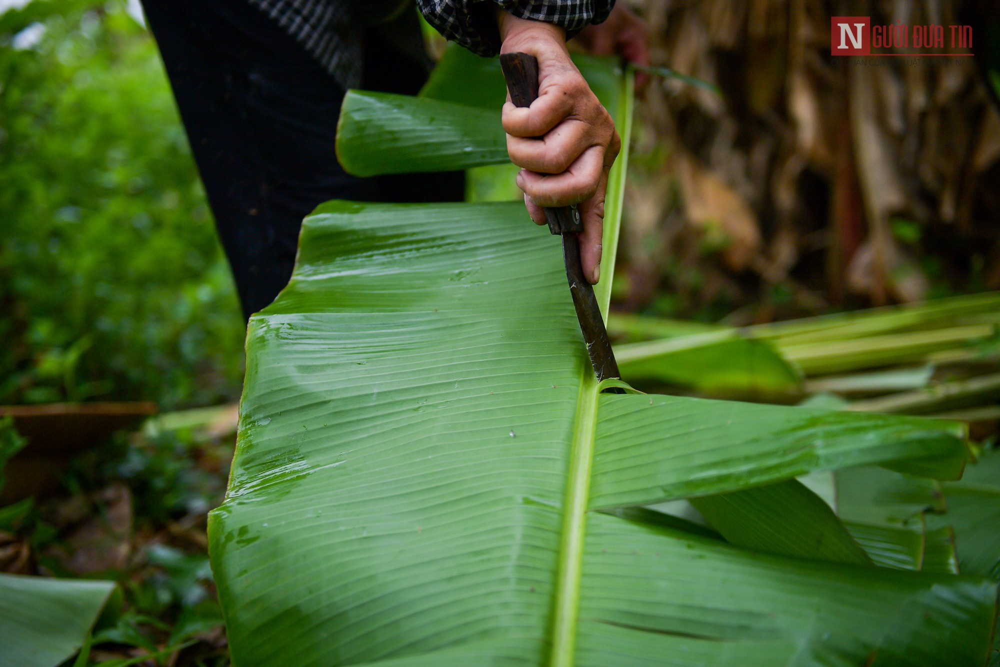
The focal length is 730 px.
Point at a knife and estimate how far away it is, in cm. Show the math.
Pixel: (563, 227)
Edge pixels: (512, 53), (605, 378)
Size in the image = √((605 − 512)² + (378 − 53)²) = 338 px
True size ≈ 23.0 cm
Depth = focal length × true size / size in the image = 730 × 23.0 / 338 = 49.7 cm
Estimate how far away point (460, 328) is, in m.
0.542
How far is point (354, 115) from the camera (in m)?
0.622
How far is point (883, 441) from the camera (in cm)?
37.5
